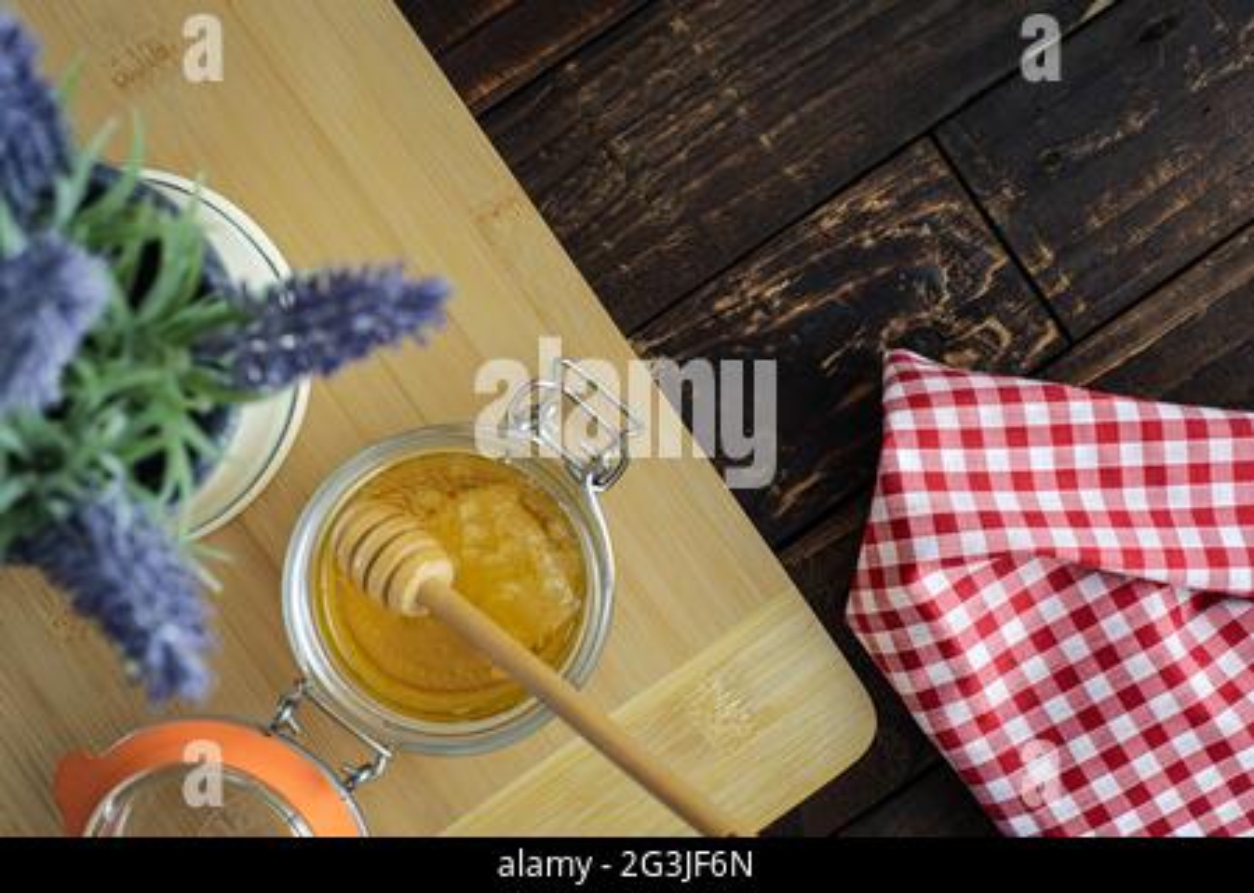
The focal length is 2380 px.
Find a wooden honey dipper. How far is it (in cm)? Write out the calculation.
Position in the image: (431, 593)
Opposite edges: (342, 514), (735, 835)
Size in pixels = sqrt((735 - 342)^2 + (835 - 514)^2) = 507 px
True size ≈ 13.7 cm
Distance = focal length * true size / size in pixels = 2380 * 13.7 / 507 = 64.3 cm
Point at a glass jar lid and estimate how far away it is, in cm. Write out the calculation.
Position in the image: (205, 785)
Opposite edges: (57, 782), (350, 791)
Size in pixels = sqrt((350 - 57)^2 + (791 - 782)^2) = 293 px
True size ≈ 8.3 cm
Distance = focal length * true size / size in pixels = 2380 * 8.3 / 293 = 67.4 cm
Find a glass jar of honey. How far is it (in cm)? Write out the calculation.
Position in the image: (384, 651)
Opposite edges: (99, 835), (635, 428)
Size in pixels = sqrt((635 - 99)^2 + (835 - 428)^2) = 673 px
True size ≈ 19.5 cm
Distance = focal length * true size / size in pixels = 2380 * 19.5 / 673 = 69.0 cm
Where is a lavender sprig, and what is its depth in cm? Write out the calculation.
Position in the image: (328, 325)
Opposite edges: (216, 353), (448, 286)
Size in pixels = sqrt((448 - 216)^2 + (353 - 286)^2) = 241 px
True size ≈ 5.4 cm
Distance = focal length * true size / size in pixels = 2380 * 5.4 / 241 = 53.3 cm
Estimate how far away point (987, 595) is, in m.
0.847
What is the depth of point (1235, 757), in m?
0.851
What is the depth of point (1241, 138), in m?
0.956
